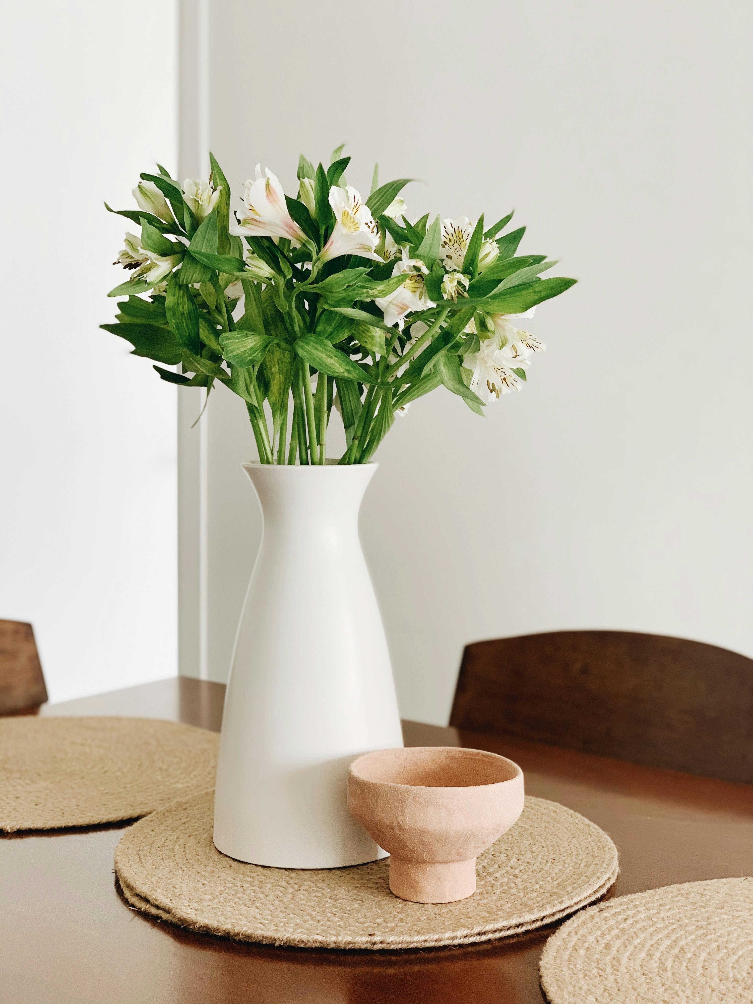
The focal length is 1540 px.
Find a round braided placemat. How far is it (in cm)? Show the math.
Pixel: (360, 895)
Edges: (123, 887), (613, 879)
Span in pixels = √((613 - 123)² + (887 - 879)²) = 490 px
True span ≈ 35.9 cm
Depth = focal length · true span / span in pixels = 1540 · 35.9 / 490 = 112.8 cm
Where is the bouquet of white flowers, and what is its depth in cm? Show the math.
Pixel: (322, 303)
Edges: (117, 263), (539, 343)
Span in pixels = √((539 - 117)² + (343 - 263)²) = 430 px
True span ≈ 32.1 cm
Depth = focal length · true span / span in pixels = 1540 · 32.1 / 430 = 115.0 cm
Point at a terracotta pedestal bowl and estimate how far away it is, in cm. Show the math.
Pixel: (434, 814)
Edges: (355, 816), (522, 810)
Span in pixels = √((522 - 355)² + (816 - 810)²) = 167 px
True span ≈ 11.6 cm
Depth = focal length · true span / span in pixels = 1540 · 11.6 / 167 = 107.0 cm
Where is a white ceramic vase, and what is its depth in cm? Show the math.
Pixel: (304, 677)
Edges: (289, 866), (322, 466)
Span in pixels = √((322 - 289)² + (866 - 466)²) = 401 px
True span ≈ 30.3 cm
Depth = focal length · true span / span in pixels = 1540 · 30.3 / 401 = 116.4 cm
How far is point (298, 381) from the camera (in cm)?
117.7
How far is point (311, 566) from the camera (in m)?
1.164
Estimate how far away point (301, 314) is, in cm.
115.3
